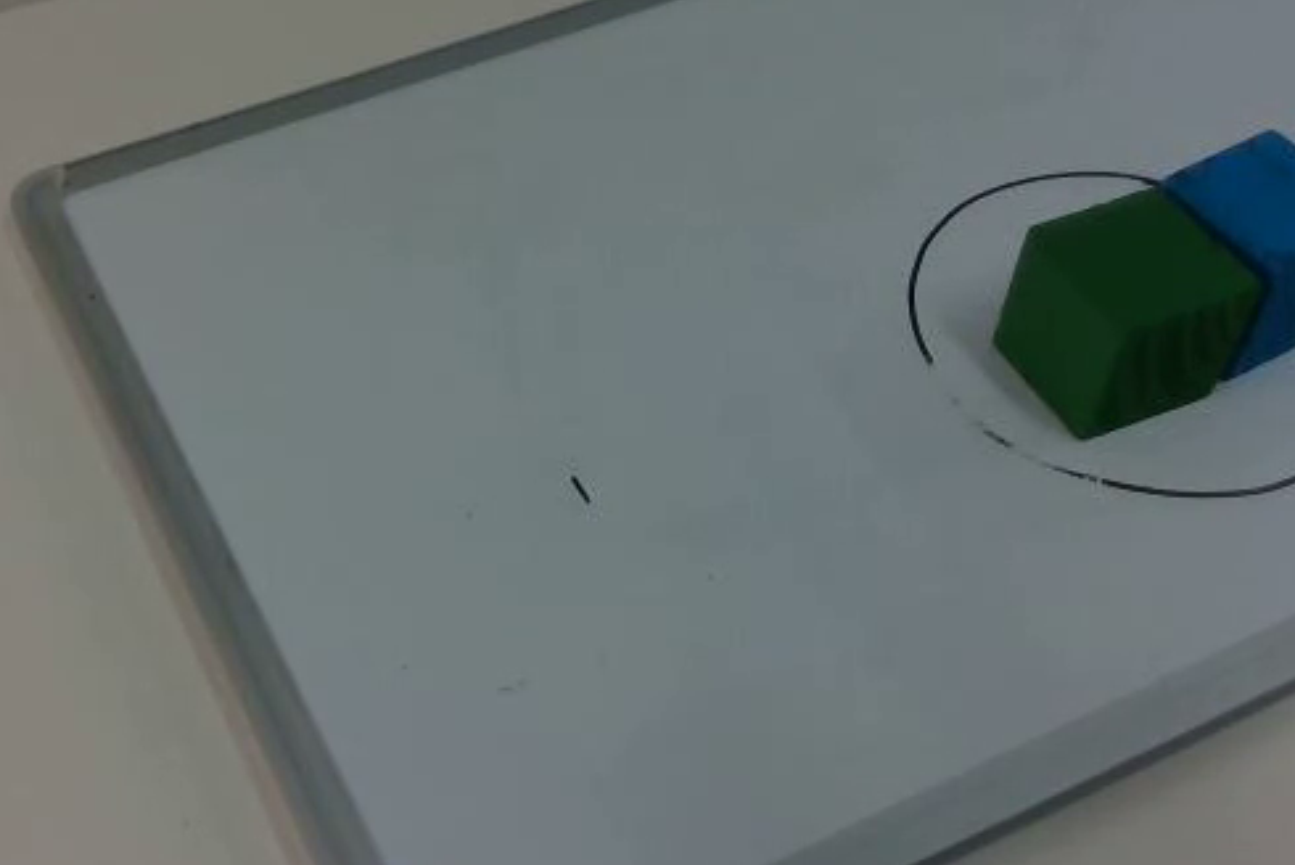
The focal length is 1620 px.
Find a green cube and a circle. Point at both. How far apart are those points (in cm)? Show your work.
Green cube: pixel (1127, 310), depth ~ 47.2 cm
Circle: pixel (1269, 429), depth ~ 50.7 cm
Gap across the image ~ 6.5 cm
Depth gap = 50.7 - 47.2 = 3.5 cm
Distance = sqrt(gap across the image**2 + depth gap**2) = sqrt(6.5**2 + 3.5**2) = 7.4 cm
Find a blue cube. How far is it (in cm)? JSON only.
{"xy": [1264, 191], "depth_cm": 50.0}
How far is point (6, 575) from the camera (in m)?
0.495
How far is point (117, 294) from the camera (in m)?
0.573
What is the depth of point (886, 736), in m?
0.443
